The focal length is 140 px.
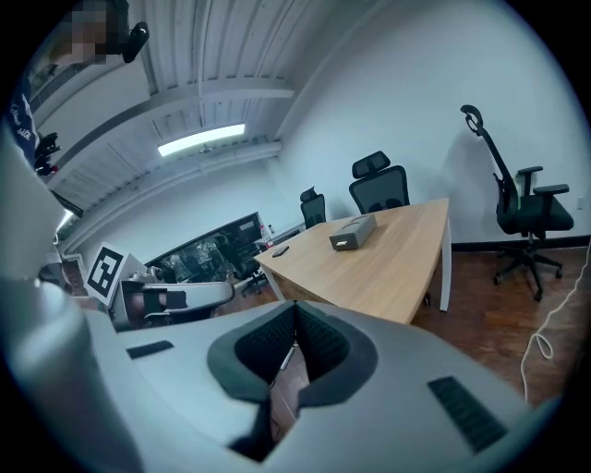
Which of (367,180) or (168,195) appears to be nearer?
(367,180)

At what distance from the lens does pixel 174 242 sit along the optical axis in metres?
2.44

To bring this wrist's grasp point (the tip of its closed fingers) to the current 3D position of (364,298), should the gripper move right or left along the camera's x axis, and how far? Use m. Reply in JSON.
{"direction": "right", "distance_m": 0.147}

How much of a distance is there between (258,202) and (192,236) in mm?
1632

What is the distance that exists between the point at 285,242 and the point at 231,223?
2170 millimetres

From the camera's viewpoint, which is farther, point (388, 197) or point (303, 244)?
point (388, 197)

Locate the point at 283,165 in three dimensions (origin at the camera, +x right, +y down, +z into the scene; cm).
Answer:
(-25.6, -151.3, 291.0)

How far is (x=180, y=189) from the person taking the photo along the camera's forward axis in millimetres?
2474

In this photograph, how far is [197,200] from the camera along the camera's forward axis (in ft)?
8.60

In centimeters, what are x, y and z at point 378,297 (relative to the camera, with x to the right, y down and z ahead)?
(16.2, 12.6, 23.6)

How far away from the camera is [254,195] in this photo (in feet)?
10.17

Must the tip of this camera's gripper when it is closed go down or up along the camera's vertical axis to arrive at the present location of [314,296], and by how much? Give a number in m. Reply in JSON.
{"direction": "down", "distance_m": 0.115}

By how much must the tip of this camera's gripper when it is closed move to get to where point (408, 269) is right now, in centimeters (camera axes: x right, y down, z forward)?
(26.2, 2.7, 15.3)

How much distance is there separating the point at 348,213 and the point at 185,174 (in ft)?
9.46

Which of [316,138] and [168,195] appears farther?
[168,195]

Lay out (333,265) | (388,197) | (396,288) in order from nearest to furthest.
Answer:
1. (396,288)
2. (333,265)
3. (388,197)

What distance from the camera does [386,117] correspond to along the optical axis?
1.04 m

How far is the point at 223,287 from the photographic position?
0.15 metres

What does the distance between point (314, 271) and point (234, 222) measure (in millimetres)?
2920

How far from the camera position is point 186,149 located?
2.04 metres

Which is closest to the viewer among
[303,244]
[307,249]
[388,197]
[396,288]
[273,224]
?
[396,288]

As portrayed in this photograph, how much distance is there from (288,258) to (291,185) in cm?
256.6

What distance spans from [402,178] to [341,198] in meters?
1.13

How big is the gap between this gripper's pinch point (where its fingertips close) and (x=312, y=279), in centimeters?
33.7

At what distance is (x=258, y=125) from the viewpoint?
2.38 metres

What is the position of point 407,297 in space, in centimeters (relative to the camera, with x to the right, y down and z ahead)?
(20.2, 11.4, 19.8)

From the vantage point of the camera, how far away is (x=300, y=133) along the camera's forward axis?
210.1cm
